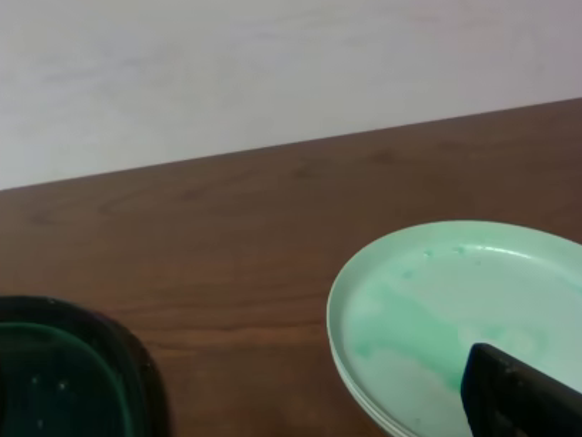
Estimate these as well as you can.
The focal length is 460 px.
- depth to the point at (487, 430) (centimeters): 9.4
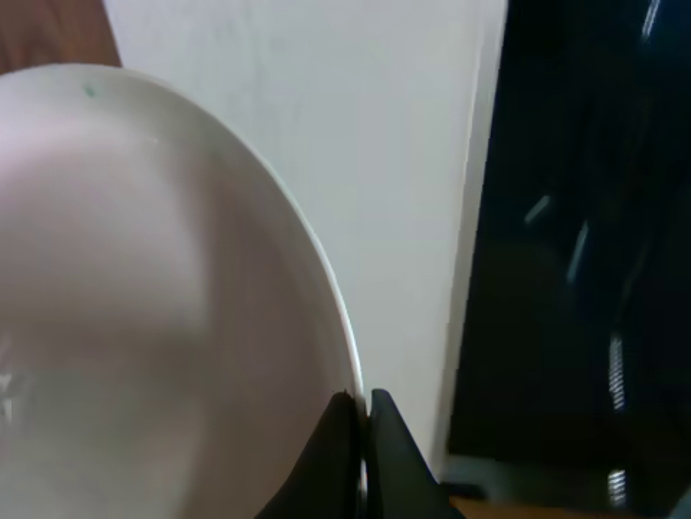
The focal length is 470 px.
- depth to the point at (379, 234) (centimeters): 54.8
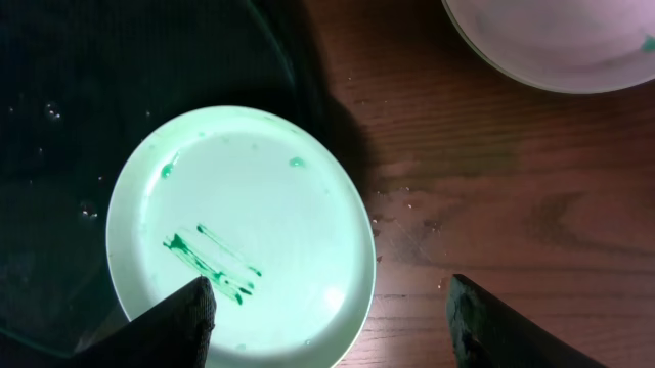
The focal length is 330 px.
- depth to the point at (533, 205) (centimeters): 22.6
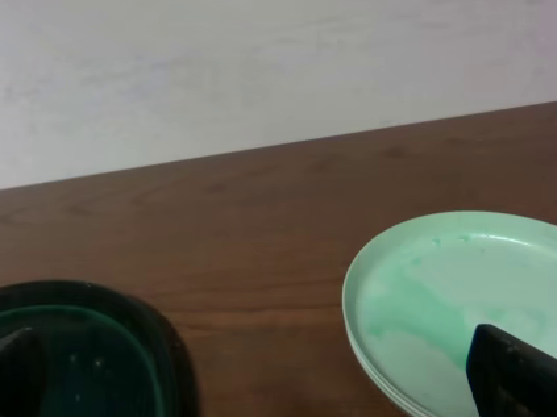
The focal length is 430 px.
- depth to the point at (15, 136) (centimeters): 61.0
